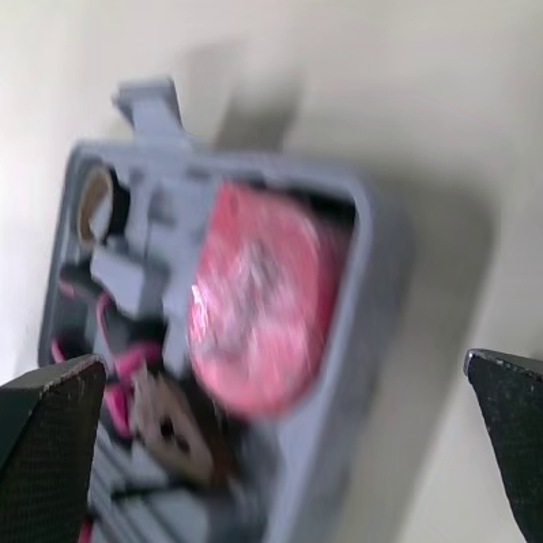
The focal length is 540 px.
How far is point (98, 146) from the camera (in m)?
0.23
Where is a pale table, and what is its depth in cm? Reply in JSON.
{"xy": [483, 136], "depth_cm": 10.1}
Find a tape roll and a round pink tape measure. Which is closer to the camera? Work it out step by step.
Tape roll: pixel (95, 208), depth ≈ 25.4 cm
Round pink tape measure: pixel (259, 306), depth ≈ 13.1 cm
Comparison: 13.1 < 25.4
Closer to the camera: round pink tape measure
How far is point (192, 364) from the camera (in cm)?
15.7
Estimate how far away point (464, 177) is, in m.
0.10
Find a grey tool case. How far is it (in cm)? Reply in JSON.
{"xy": [383, 327], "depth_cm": 11.6}
